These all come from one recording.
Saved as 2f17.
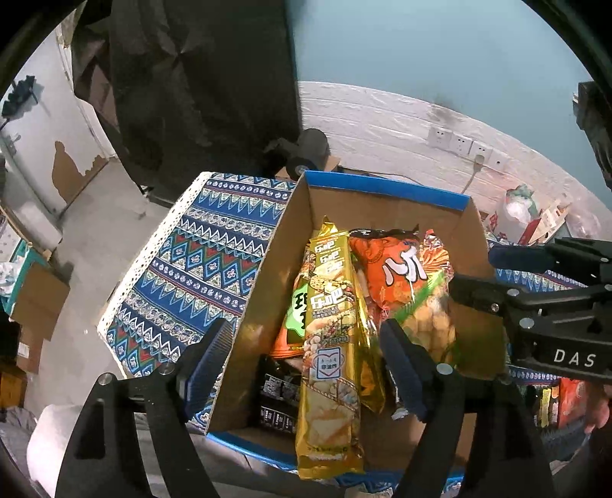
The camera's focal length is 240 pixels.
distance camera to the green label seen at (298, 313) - 0.255 meters
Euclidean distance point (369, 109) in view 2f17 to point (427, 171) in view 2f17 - 0.333 meters
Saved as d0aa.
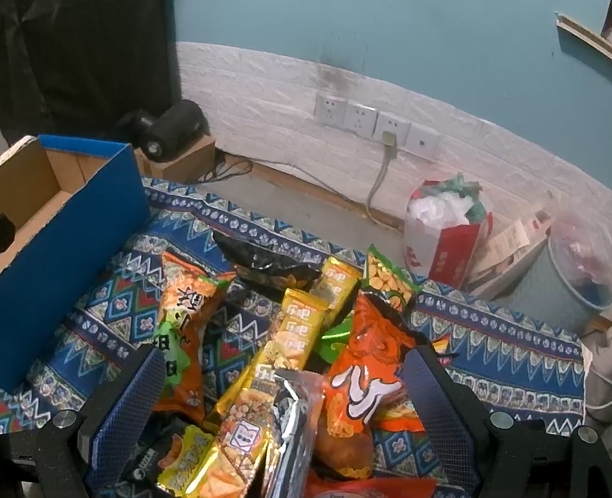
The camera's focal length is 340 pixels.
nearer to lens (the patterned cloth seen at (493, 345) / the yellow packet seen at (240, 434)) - The yellow packet
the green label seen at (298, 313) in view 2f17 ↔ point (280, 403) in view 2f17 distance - 0.101 meters
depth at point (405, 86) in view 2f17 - 0.570 meters
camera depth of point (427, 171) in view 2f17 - 0.806 meters
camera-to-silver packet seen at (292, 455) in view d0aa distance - 0.210 meters
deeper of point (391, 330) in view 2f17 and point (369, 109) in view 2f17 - Point (369, 109) in view 2f17
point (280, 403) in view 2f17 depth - 0.197 meters
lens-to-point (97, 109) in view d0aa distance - 0.769 meters
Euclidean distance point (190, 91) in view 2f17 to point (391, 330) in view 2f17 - 0.561 meters
